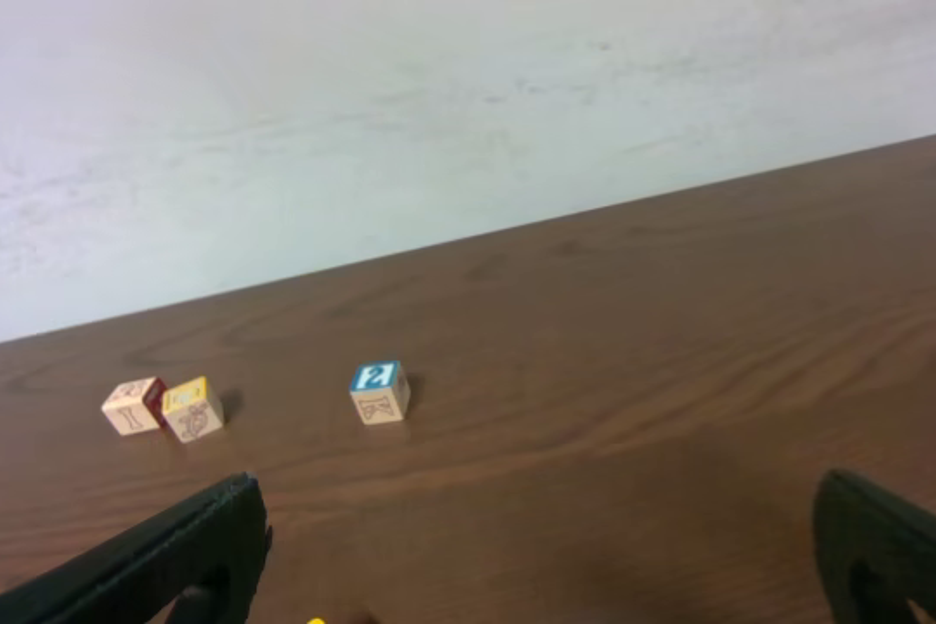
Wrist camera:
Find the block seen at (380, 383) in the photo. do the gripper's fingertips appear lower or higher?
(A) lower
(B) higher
A
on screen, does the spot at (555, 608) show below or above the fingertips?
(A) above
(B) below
B
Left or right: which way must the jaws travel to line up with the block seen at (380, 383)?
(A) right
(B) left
B
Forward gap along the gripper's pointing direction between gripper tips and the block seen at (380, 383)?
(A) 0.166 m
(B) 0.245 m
B
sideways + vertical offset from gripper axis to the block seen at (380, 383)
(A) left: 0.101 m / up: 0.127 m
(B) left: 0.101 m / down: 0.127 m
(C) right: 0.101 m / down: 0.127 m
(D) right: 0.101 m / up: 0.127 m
B
